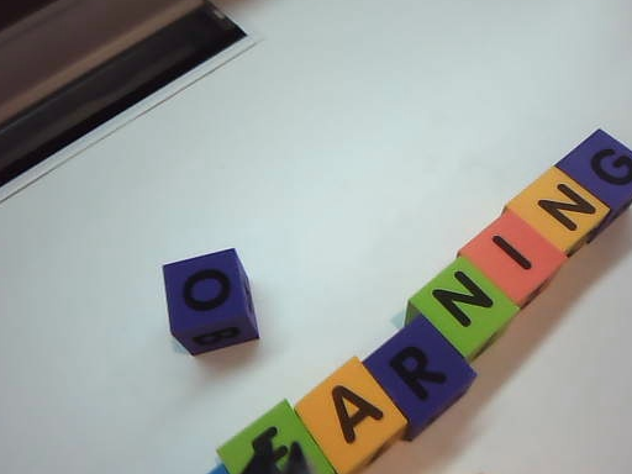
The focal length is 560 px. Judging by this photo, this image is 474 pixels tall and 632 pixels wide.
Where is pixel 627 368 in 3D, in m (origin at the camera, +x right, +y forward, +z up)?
(0.208, 0.370, -0.088)

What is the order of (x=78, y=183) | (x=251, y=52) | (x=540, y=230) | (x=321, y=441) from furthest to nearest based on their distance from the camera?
(x=251, y=52), (x=78, y=183), (x=540, y=230), (x=321, y=441)

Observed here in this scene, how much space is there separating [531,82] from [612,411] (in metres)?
0.278

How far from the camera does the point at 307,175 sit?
1.515 feet

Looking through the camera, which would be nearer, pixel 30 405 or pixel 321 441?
pixel 321 441

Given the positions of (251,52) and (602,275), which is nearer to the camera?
(602,275)

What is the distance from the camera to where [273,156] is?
47.4cm

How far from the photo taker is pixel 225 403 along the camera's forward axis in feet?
1.267

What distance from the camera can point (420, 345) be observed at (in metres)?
0.319

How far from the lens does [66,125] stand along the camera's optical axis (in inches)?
19.99

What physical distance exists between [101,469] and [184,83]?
1.073ft

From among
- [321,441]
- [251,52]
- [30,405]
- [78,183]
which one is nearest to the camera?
[321,441]

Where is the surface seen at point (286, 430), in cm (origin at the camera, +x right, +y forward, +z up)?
(-1.6, 31.5, -10.8)

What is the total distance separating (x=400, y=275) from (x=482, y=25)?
26.4 centimetres

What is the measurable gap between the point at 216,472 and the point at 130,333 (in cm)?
14.3

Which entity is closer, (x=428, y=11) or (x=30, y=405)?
(x=30, y=405)

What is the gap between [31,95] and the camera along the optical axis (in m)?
0.527

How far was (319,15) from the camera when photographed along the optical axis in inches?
21.28

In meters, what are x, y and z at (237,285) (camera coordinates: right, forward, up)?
(-0.051, 0.369, -0.032)

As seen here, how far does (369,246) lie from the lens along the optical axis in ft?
1.405

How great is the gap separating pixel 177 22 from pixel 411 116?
0.823 ft

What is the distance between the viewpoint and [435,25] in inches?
20.56

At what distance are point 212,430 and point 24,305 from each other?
0.179m
